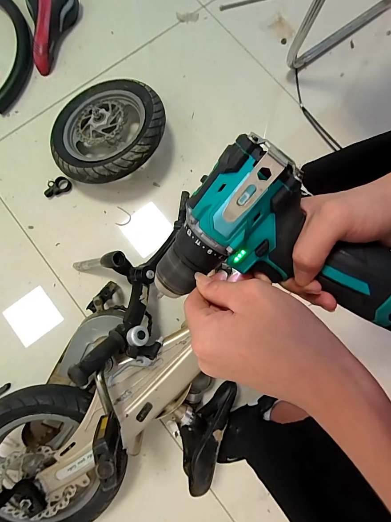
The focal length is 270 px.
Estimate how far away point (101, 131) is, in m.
0.602
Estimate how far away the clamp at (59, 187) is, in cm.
68.6
